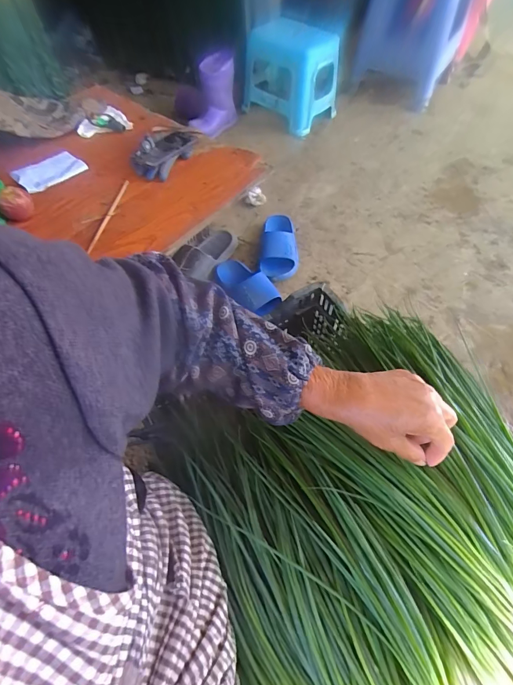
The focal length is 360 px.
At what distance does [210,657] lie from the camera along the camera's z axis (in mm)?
303

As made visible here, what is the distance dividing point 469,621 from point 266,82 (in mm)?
1659

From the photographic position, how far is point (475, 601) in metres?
0.32

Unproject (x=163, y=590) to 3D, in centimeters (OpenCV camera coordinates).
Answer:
(-8.5, 22.8, 32.9)

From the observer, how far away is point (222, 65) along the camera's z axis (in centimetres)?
113.6

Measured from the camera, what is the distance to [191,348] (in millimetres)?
318

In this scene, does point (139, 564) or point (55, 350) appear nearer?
point (55, 350)

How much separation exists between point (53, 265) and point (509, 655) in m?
0.46

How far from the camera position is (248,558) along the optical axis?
1.216 ft

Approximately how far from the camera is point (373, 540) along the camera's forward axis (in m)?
0.34

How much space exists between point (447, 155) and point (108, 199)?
1.16 m

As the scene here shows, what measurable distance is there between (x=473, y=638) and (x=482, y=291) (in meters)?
0.86

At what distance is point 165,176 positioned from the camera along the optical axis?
0.81 m

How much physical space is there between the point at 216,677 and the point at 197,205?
30.02 inches

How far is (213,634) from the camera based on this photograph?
1.029ft

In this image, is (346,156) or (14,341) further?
(346,156)

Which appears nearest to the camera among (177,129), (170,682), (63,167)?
(170,682)

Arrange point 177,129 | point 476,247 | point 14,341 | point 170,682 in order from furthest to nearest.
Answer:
point 476,247, point 177,129, point 170,682, point 14,341

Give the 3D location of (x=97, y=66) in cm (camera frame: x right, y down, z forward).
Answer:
(-86.1, -149.5, 195.2)

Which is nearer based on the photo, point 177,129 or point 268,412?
point 268,412

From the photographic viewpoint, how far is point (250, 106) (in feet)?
4.64

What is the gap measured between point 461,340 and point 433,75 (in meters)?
1.27

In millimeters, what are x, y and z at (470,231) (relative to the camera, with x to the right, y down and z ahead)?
(646, -336, 1083)
